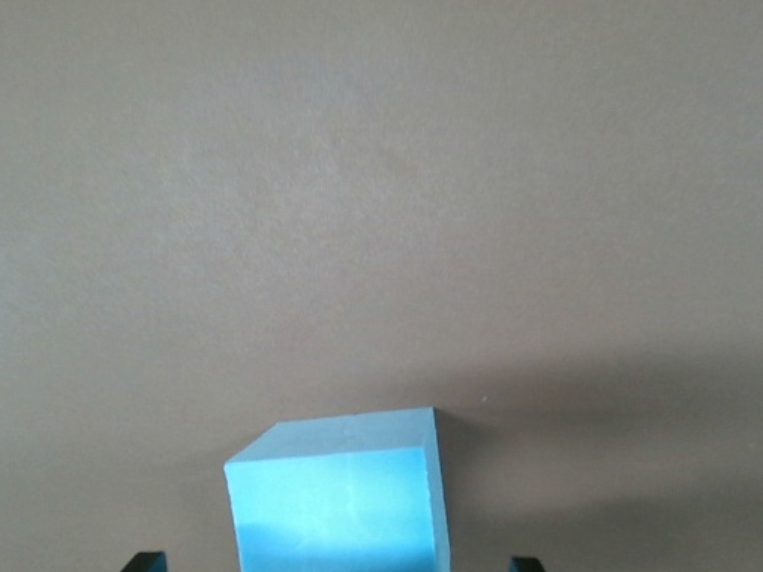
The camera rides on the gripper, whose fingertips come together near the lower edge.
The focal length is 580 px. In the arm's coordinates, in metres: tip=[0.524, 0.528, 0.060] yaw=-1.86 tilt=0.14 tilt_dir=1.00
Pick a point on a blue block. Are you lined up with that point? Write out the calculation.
Blue block: pixel (341, 532)
Where the gripper would land: (345, 563)
Error right in the image ~ -0.002 m
Error up in the image ~ 0.009 m
Image right, in the arm's axes = (cos(yaw), sin(yaw)) = (cos(-1.86), sin(-1.86)) = (-0.285, -0.958)
Image up, in the arm's axes = (-sin(yaw), cos(yaw)) = (0.958, -0.285)
Move = error right * image right + error up * image up = -0.002 * (-0.285, -0.958) + 0.009 * (0.958, -0.285) = (0.009, -0.001) m
New position = tip + move = (0.524, 0.528) + (0.009, -0.001) = (0.533, 0.527) m
Length of the move = sqrt(0.009**2 + (-0.001)**2) = 0.009 m
Lined up (within 0.02 m)? 0.009 < 0.02, so yes
